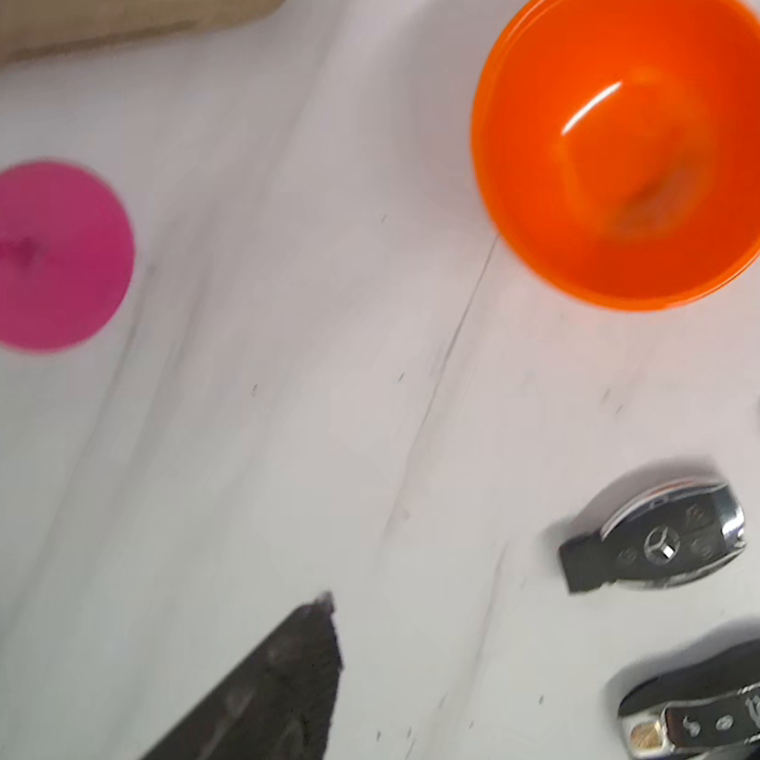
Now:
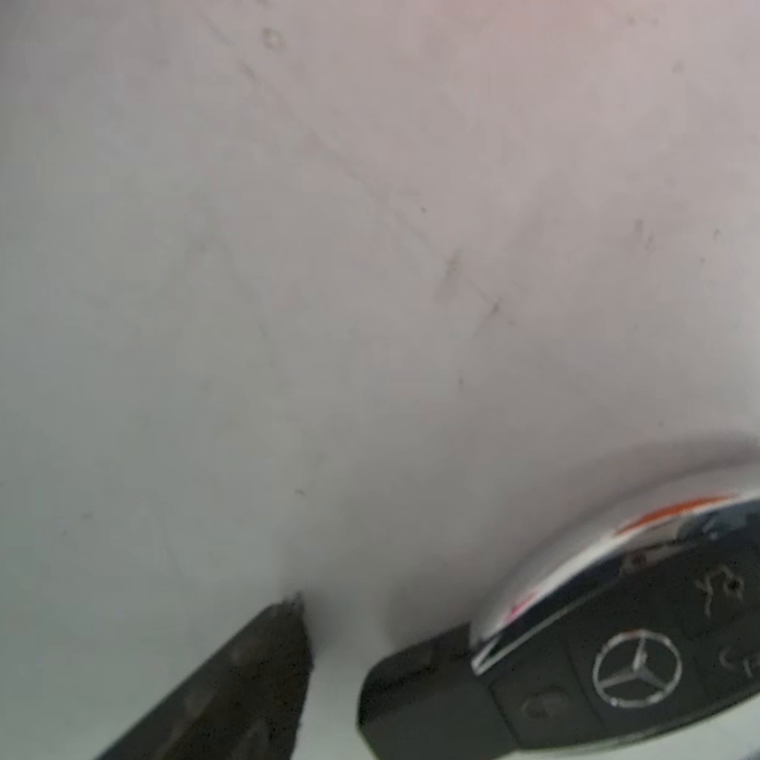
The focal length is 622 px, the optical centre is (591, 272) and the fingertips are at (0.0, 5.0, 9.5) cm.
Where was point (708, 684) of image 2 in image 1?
[687, 558]
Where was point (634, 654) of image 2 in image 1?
[660, 536]
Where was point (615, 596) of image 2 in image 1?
[655, 511]
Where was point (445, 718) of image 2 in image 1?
[589, 556]
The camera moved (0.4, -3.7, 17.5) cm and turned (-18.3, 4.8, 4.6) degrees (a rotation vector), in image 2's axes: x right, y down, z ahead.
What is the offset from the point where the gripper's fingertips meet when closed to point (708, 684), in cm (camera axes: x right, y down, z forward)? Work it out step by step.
Match in image 1: (687, 558)
Lens distortion: small
Corrected for the turn = (687, 558) rotated by (18.3, -4.8, -4.6) degrees = (641, 335)
Parallax in y = 335 − 684 = -349 px
Pixels from centre = 335 − 272 = 63 px
Depth = (focal length × move down − pixels from centre × move ahead) / parallax = (622 × (-3.7) − 63 × 17.5) / (-349) = (-2301.4 − 1102.5) / (-349) = -3403.9 / (-349) = 9.8 cm
Right of the camera ≈ 1.8 cm
Down from the camera ≈ 6.1 cm
From the fingertips = (right, down, depth) − fingertips = (1.8, 6.1, 9.8) − (0.0, 5.0, 9.5) = (1.8, 1.1, 0.3) cm
Would closing now pinch that exact spot? maybe
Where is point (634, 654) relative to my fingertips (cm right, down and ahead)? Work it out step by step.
Match in image 1: (660, 536)
Lens distortion: small
Corrected for the turn = (660, 536) rotated by (18.3, -4.8, -4.6) degrees = (616, 319)
Parallax in y = 319 − 654 = -335 px
Pixels from centre = 319 − 272 = 47 px
Depth = (focal length × move down − pixels from centre × move ahead) / parallax = (622 × (-3.7) − 47 × 17.5) / (-335) = (-2301.4 − 822.5) / (-335) = -3123.9 / (-335) = 9.3 cm
Right of the camera ≈ 0.6 cm
Down from the camera ≈ 5.4 cm
From the fingertips = (right, down, depth) − fingertips = (0.6, 5.4, 9.3) − (0.0, 5.0, 9.5) = (0.6, 0.4, -0.2) cm
Would closing now pinch that exact spot? yes
